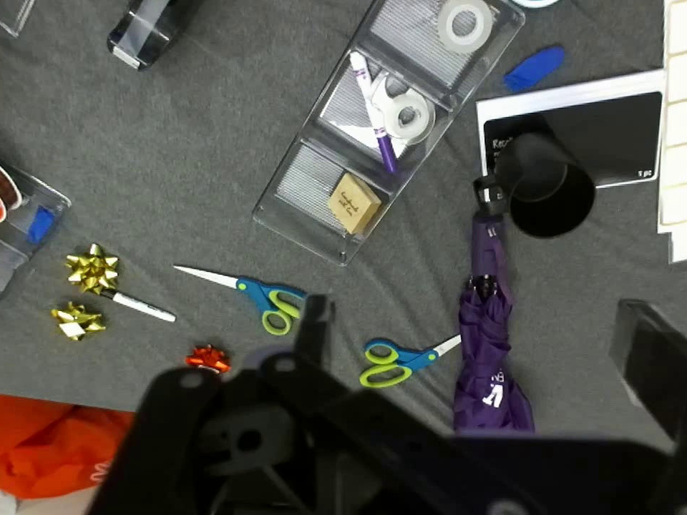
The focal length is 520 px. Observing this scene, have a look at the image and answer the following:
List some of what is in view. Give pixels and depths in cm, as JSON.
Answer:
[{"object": "table", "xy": [168, 159], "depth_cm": 64.7}]

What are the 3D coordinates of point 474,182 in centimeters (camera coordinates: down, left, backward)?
(-8.5, -14.8, -58.5)

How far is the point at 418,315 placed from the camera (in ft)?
2.425

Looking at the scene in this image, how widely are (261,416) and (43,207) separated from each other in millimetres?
681

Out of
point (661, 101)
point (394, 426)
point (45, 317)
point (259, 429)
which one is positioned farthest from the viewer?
point (45, 317)

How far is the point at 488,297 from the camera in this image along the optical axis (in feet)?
2.201

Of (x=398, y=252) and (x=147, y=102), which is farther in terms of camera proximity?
(x=398, y=252)

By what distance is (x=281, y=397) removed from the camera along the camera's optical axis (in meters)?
0.107

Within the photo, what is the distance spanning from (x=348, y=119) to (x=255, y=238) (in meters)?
0.204

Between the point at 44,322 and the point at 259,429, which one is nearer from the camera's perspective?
the point at 259,429

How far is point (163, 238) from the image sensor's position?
0.709 metres

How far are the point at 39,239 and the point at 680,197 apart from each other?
0.804 meters

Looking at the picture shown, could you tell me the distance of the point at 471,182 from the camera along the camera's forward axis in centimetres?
62.5

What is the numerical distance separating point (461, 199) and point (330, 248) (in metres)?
0.180

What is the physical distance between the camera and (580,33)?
52.7 cm

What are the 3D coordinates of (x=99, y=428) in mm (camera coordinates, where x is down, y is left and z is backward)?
(580, 820, -1838)

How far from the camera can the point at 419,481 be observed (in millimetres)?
75

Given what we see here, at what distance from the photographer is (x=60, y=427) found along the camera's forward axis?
6.007 feet
